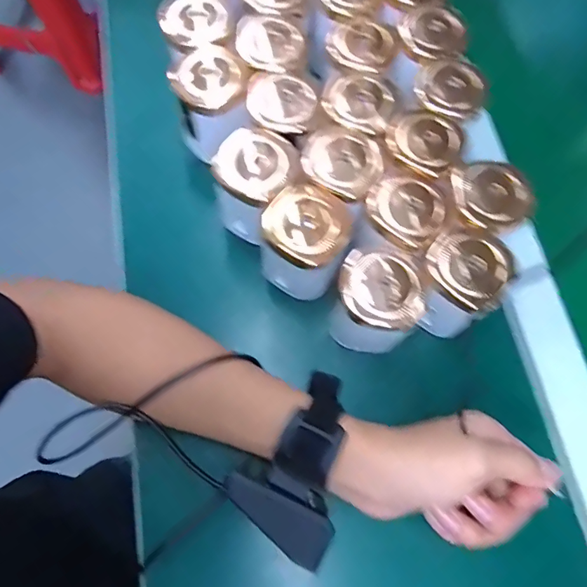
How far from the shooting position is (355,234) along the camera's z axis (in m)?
0.338

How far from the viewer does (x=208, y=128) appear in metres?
0.372

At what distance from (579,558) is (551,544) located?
0.74 inches

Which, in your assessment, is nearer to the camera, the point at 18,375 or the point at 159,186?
the point at 18,375

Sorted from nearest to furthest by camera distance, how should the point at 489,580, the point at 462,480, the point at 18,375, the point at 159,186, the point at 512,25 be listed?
the point at 462,480
the point at 18,375
the point at 489,580
the point at 159,186
the point at 512,25

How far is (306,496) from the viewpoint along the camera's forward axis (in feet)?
0.904

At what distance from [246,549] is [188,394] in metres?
0.174

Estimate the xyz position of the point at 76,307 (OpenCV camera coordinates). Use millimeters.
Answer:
(-136, 9, 288)

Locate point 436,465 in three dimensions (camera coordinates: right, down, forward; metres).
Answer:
(0.078, 0.094, 0.252)

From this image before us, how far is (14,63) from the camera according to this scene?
1.250m

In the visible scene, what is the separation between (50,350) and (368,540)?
0.944 feet

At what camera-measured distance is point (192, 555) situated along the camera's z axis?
1.197ft

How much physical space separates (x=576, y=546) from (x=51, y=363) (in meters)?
0.380

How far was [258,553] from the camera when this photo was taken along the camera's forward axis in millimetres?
373

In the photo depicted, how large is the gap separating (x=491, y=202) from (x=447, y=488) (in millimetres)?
191

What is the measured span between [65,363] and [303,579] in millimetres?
256

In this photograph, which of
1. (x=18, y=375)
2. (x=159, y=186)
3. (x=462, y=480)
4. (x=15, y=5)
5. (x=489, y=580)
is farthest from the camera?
(x=15, y=5)

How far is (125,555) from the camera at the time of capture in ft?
1.177

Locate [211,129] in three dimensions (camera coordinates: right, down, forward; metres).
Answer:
(-0.066, -0.133, 0.371)

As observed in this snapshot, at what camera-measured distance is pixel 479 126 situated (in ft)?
1.343

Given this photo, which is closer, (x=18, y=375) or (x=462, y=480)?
(x=462, y=480)

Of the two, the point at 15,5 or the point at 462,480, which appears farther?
the point at 15,5

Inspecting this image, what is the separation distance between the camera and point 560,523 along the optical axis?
34.0 centimetres
